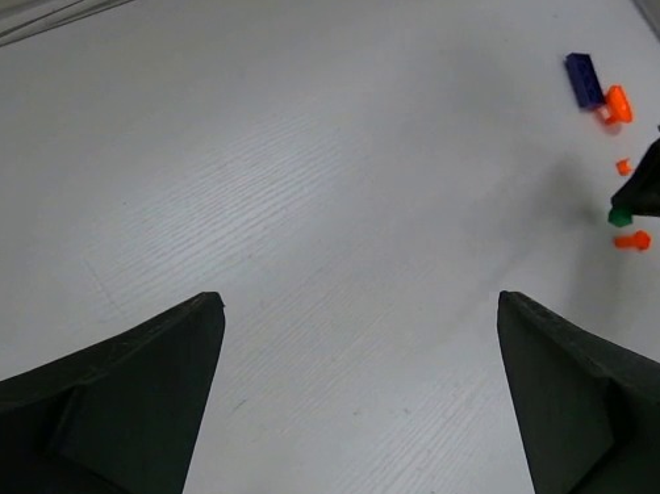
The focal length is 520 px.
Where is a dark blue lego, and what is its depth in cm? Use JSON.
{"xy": [579, 62], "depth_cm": 57.2}
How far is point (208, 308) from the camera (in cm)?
14.0
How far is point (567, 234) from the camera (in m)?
0.508
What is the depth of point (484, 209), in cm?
46.8
